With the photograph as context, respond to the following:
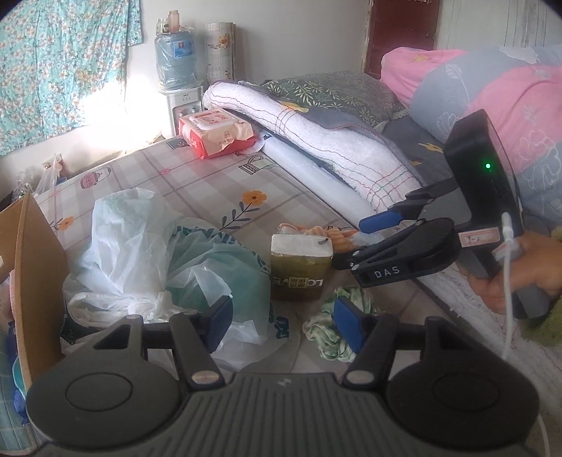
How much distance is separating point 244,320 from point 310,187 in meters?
0.30

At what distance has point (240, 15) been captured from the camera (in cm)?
137.9

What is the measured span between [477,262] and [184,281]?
0.22 m

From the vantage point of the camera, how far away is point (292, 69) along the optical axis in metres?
1.95

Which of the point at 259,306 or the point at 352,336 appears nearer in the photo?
the point at 352,336

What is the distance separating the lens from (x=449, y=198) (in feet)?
0.64

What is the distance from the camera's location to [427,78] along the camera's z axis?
0.48m

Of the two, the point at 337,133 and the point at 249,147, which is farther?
the point at 249,147

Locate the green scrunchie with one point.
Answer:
[334,329]

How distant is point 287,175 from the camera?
0.44 metres

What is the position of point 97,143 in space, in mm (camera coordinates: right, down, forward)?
(-1298, -661, 1396)

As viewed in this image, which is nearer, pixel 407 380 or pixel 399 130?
pixel 407 380

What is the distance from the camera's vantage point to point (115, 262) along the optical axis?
0.530ft

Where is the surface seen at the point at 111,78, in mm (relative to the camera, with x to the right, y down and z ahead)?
(-1118, -1040, 1187)

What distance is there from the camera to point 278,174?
438mm

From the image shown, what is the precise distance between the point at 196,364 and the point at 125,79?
75.42 inches

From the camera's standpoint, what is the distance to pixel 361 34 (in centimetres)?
206.2

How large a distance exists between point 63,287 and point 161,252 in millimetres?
117
